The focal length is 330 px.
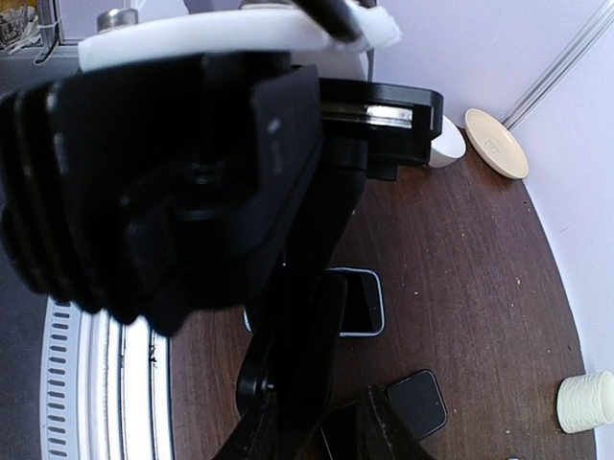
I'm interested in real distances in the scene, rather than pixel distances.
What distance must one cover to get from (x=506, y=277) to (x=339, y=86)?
1.663 ft

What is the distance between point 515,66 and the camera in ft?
1.854

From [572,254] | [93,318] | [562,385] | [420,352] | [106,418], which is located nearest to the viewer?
[106,418]

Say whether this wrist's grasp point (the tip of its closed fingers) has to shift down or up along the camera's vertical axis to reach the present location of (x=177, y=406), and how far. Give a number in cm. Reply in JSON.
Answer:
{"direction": "down", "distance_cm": 10.6}

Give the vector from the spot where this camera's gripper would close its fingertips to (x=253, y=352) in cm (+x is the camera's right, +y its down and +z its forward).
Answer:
(-2.1, -1.4, 0.8)

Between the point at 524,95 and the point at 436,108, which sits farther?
the point at 524,95

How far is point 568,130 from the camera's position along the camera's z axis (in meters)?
0.551

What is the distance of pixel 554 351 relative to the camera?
43.2 cm

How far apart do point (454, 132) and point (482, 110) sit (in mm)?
269

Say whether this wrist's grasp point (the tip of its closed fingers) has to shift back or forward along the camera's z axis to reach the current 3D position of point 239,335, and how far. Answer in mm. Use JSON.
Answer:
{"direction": "forward", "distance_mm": 205}

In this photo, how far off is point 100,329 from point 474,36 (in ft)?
2.431

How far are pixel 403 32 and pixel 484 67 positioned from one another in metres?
0.218

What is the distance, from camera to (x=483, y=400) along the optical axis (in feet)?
1.134

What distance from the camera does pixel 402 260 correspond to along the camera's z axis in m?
0.409

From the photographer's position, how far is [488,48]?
0.528 m

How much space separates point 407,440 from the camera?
63 mm

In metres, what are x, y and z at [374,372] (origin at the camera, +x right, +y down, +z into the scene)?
(0.068, 0.156, 0.323)

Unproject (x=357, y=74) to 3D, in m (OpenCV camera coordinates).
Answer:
(0.013, -0.044, 0.085)

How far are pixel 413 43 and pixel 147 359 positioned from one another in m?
0.635

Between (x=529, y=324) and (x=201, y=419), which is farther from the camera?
(x=529, y=324)

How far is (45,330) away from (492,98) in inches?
35.35

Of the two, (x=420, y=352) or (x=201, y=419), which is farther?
(x=420, y=352)

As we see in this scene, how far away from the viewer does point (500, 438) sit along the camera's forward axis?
0.324 meters

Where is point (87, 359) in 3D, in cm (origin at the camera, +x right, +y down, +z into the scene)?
(-20.5, 12.1, 23.2)

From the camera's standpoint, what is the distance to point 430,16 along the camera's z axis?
47.0 cm

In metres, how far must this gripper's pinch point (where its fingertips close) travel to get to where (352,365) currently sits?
0.248

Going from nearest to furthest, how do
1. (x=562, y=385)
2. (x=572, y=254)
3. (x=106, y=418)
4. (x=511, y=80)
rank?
(x=106, y=418) < (x=562, y=385) < (x=572, y=254) < (x=511, y=80)
